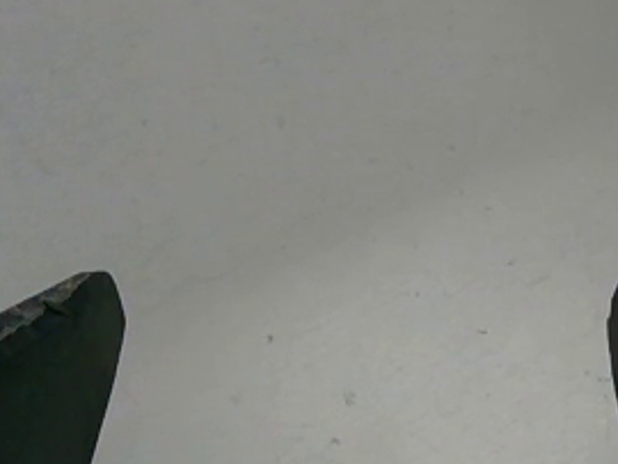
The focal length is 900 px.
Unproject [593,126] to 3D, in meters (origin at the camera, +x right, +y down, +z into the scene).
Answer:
(0.146, -0.054, 0.446)

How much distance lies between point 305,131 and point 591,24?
0.557 feet

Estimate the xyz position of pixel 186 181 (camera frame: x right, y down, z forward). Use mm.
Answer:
(-59, -25, 451)

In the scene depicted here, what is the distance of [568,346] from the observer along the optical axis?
39.3 cm

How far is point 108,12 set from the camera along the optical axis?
50.8cm

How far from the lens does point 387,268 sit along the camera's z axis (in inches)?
16.49

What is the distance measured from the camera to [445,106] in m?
0.460

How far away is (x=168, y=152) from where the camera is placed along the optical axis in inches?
18.11

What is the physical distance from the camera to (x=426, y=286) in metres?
0.413

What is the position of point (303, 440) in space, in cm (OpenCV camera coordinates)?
(-0.2, 8.7, 38.4)

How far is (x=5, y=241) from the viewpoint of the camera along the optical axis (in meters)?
0.443

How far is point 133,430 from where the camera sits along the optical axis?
0.393 metres

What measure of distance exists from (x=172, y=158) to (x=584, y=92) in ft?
0.704

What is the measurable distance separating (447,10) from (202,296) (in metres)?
0.209

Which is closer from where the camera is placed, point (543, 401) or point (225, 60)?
point (543, 401)

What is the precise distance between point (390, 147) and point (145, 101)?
0.131 metres

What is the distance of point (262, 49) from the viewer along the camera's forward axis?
1.598 feet

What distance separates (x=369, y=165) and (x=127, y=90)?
5.38 inches

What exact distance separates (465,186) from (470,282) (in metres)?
0.052
